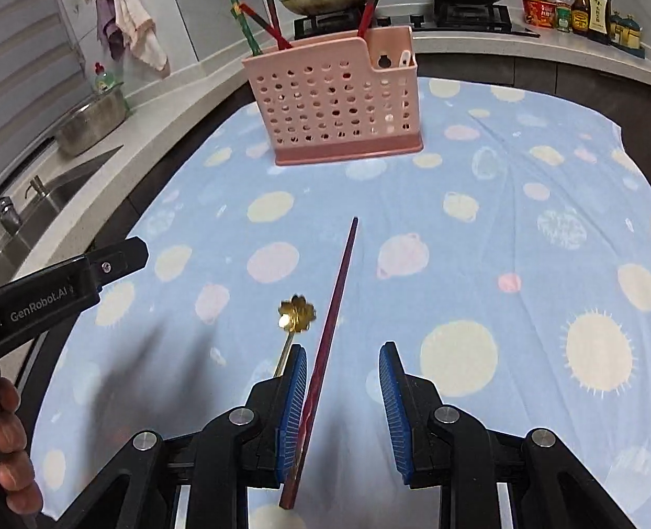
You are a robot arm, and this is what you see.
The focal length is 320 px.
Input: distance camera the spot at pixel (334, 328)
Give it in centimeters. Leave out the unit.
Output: 22.4
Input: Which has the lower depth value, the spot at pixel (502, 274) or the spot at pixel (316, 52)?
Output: spot at pixel (502, 274)
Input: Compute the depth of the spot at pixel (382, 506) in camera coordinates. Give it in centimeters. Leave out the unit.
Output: 13.9
